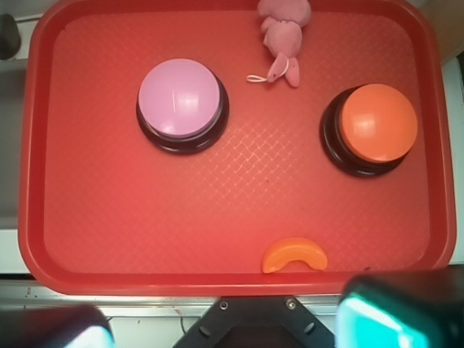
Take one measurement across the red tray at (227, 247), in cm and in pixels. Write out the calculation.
Real size: about 41.0 cm
Opposite edges: (23, 143), (448, 143)
Apparent size = 448 - 23 = 425 px
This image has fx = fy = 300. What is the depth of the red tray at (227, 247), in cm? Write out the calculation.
Distance = focal length * real size / apparent size = 300 * 41.0 / 425 = 28.9 cm
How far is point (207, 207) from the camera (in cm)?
28.4
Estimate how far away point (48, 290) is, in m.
0.28
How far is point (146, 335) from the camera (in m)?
0.28
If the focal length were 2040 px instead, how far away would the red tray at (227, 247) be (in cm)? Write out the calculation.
Distance = focal length * real size / apparent size = 2040 * 41.0 / 425 = 196.8 cm
